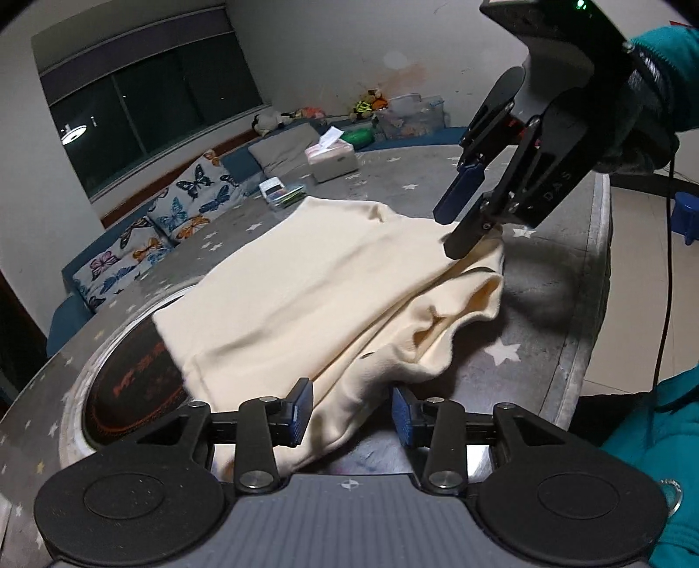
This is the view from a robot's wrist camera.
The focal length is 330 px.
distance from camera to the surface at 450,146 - 53.0 cm
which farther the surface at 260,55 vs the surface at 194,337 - the surface at 260,55
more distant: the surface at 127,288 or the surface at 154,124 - the surface at 154,124
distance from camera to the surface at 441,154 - 50.7 cm
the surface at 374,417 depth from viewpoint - 16.9 cm
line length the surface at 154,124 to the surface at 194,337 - 296.2 cm
